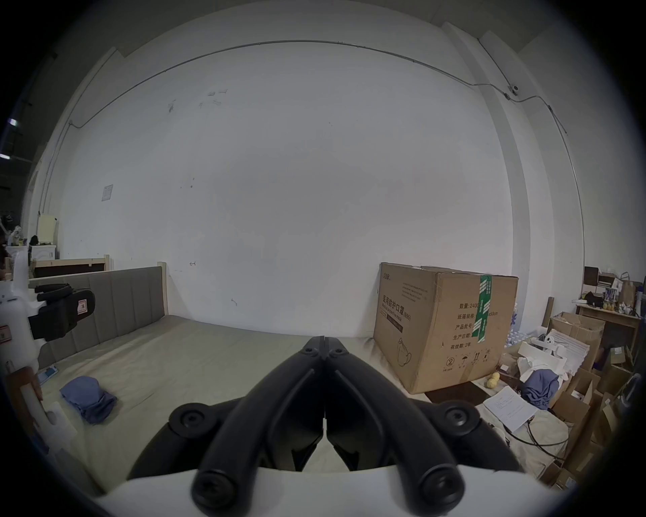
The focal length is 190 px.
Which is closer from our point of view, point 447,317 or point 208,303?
point 447,317

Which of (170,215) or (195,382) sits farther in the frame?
(170,215)

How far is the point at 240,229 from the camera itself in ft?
3.710

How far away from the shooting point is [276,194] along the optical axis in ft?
3.724

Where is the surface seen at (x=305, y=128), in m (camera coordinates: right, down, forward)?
(-0.120, -0.901, 1.126)

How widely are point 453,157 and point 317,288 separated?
4.880 feet

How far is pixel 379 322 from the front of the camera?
43.73 inches

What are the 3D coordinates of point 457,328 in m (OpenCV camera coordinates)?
(0.503, 0.261, 0.572)

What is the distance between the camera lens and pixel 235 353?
0.806 meters

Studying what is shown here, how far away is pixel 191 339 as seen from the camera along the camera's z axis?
83.1 centimetres

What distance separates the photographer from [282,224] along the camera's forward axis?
3.753ft

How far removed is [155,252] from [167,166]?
27.12 inches

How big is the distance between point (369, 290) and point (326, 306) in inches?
11.30

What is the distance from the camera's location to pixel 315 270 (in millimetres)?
1164

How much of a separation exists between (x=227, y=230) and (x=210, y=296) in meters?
0.458

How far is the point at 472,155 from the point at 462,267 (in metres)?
1.005

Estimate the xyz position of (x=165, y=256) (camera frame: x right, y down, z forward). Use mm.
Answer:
(-1160, -17, 1102)

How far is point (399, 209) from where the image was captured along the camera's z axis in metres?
1.173

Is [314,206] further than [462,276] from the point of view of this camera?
Yes

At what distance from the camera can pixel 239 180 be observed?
1119 millimetres

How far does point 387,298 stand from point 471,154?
1.487 m
